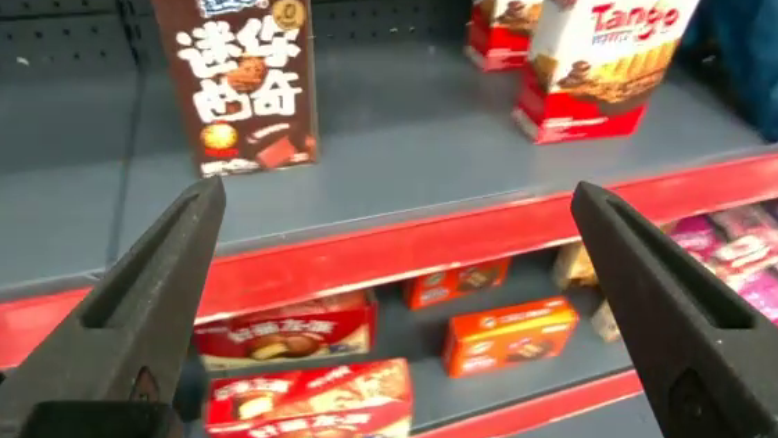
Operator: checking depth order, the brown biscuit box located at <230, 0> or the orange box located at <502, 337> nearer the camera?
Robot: the brown biscuit box
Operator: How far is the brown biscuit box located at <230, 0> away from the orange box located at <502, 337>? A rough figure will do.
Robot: approximately 0.53 m
